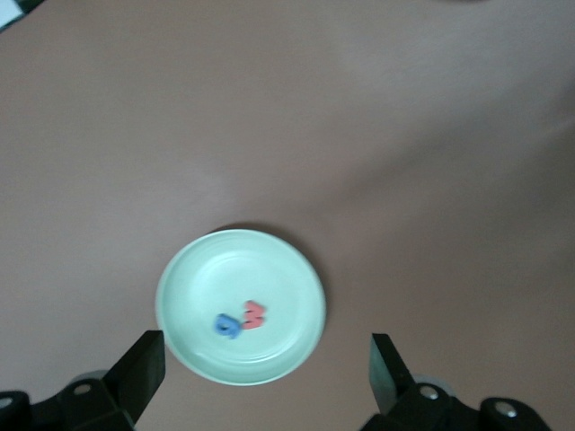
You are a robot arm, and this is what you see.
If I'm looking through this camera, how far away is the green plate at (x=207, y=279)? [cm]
43.1 cm

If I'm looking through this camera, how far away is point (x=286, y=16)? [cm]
38.8 cm

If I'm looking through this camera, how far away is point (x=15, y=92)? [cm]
40.5 cm

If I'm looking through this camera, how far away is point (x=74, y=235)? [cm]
43.1 cm

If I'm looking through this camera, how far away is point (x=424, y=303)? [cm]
43.9 cm

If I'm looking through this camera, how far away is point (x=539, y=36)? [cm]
38.8 cm

